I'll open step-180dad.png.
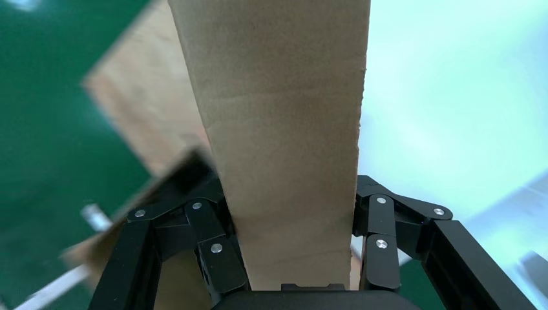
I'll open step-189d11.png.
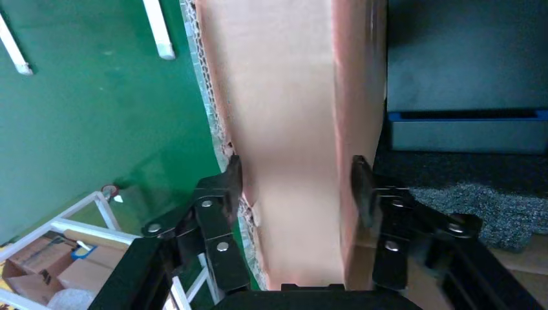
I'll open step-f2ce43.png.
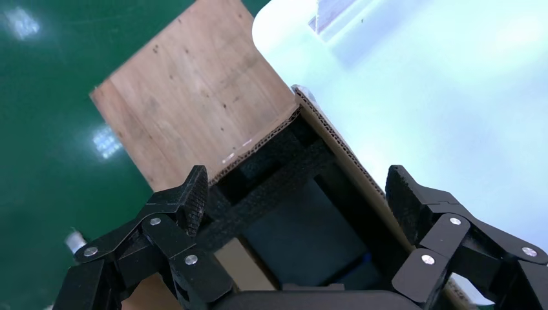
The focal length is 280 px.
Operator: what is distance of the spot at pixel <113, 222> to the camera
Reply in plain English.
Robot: I'd say 44.6 centimeters.
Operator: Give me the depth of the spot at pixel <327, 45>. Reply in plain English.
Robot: Maybe 39.9 centimeters.
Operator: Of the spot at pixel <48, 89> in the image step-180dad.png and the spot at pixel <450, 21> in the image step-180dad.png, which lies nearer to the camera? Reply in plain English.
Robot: The spot at pixel <450, 21> in the image step-180dad.png is the nearer one.
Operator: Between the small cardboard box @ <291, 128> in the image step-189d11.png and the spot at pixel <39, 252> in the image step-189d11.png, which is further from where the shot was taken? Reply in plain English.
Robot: The spot at pixel <39, 252> in the image step-189d11.png is deeper.
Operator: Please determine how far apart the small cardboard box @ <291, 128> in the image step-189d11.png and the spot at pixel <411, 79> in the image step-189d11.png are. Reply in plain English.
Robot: 21.1 centimeters
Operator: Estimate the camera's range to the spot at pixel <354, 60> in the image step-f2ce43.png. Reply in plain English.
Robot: Depth: 40.0 centimeters.
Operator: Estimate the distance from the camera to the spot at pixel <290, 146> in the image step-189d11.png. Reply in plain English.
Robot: Roughly 14.7 centimeters.
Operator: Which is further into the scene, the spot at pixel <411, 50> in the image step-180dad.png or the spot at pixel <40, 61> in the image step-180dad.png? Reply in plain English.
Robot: The spot at pixel <40, 61> in the image step-180dad.png is further away.
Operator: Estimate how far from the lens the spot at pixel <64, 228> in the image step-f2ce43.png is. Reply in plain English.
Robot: The depth is 45.2 centimeters.
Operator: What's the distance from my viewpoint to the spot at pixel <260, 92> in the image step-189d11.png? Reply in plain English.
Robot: Roughly 13.8 centimeters from the viewpoint.
